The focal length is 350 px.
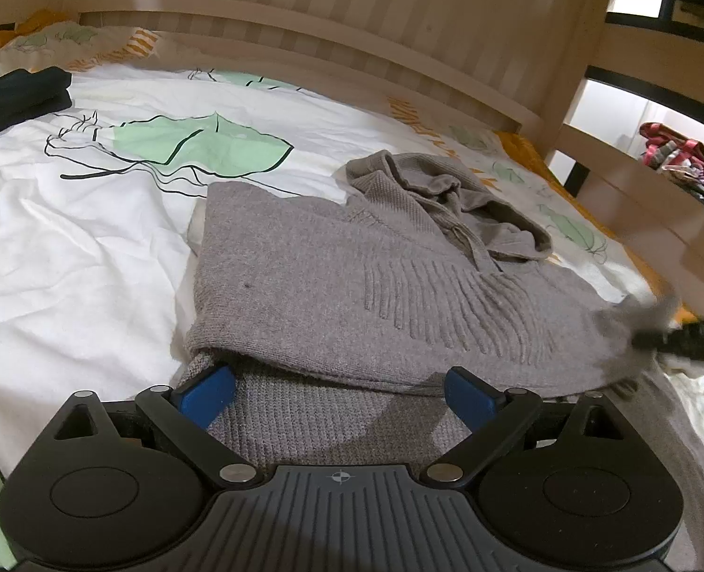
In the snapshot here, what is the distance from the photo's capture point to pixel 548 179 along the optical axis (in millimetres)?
924

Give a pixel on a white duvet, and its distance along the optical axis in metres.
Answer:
[85,238], 0.152 metres

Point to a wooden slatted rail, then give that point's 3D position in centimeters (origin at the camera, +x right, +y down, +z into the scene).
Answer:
[297,35], at (-16.7, -80.4, 90.0)

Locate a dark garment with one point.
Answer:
[15,96]

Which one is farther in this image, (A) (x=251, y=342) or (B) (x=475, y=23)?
(B) (x=475, y=23)

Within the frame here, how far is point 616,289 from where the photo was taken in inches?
17.47

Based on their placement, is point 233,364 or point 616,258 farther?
point 616,258

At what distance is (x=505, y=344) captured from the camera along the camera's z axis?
0.604 ft

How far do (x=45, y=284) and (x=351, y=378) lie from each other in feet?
0.498

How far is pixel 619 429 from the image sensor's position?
0.065 meters

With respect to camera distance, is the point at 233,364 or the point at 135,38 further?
the point at 135,38

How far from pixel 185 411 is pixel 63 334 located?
7.6 centimetres

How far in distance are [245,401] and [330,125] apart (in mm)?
522

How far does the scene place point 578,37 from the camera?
2.821 feet

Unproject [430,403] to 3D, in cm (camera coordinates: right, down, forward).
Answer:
(3.5, 5.1, 14.4)

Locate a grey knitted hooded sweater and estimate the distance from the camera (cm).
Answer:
(344,285), 17.5 cm

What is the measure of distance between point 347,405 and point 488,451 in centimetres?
7.3

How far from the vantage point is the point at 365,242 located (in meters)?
0.215

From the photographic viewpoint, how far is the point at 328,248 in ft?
0.628

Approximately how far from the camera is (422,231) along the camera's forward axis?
281 mm

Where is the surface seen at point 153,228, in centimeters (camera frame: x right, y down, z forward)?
(-11.6, -3.4, 18.0)
